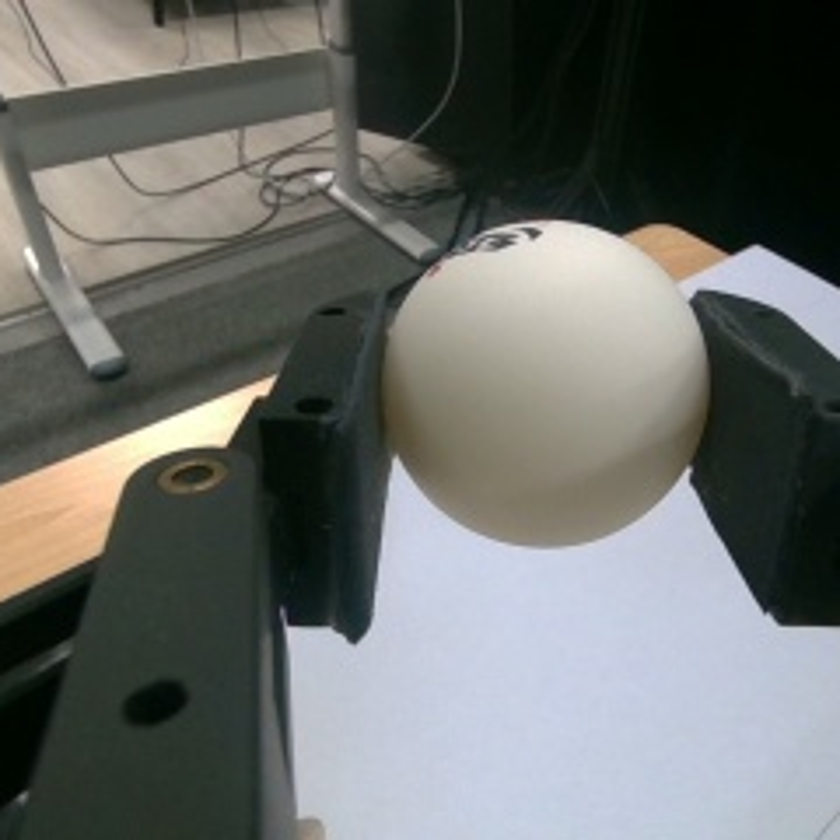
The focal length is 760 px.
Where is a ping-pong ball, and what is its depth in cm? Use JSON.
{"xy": [544, 365], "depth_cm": 9.5}
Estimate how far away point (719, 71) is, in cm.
146.7
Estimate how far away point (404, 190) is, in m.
2.232
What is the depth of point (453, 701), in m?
0.331
